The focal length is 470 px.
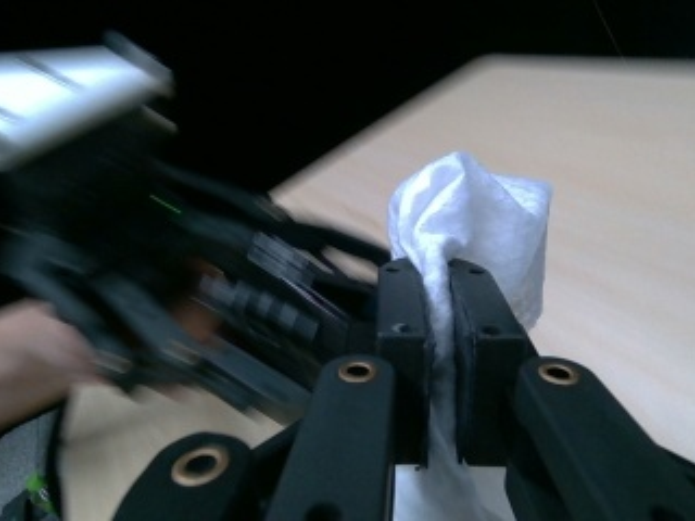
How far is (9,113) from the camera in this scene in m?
0.154

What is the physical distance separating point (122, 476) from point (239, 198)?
0.678 ft

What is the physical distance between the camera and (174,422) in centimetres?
31.5

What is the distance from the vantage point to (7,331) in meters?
0.270

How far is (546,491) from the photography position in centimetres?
6.2

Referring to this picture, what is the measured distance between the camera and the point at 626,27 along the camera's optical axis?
1.388 metres

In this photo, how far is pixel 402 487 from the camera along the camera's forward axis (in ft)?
0.284

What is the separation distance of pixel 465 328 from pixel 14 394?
29.8cm

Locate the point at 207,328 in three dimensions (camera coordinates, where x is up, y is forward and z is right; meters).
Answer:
(-0.032, 0.223, -0.064)

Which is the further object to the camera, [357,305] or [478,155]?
[478,155]

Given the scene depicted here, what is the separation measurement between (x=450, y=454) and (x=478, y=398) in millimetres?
18

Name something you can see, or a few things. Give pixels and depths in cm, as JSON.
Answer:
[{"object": "crumpled white wipe", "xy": [476, 224], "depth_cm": 10.4}]

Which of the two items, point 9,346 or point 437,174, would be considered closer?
point 437,174

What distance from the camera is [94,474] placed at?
0.309 metres

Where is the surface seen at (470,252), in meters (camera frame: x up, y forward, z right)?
(0.002, 0.105, 0.028)

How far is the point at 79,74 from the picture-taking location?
0.169 m

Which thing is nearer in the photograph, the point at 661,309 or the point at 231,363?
the point at 231,363

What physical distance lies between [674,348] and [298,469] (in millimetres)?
233
